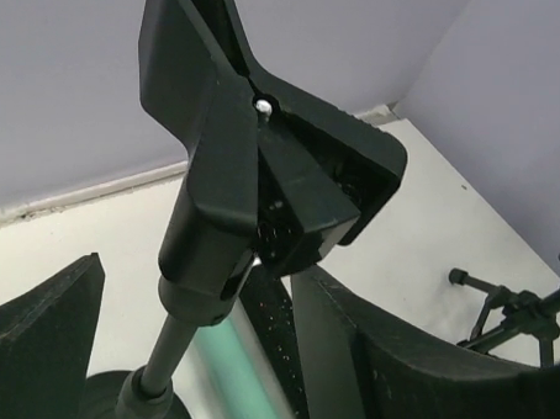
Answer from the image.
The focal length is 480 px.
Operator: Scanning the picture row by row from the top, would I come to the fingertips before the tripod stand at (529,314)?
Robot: Yes
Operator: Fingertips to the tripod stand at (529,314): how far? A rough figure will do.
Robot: About 345 millimeters
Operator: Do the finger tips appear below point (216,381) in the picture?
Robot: No
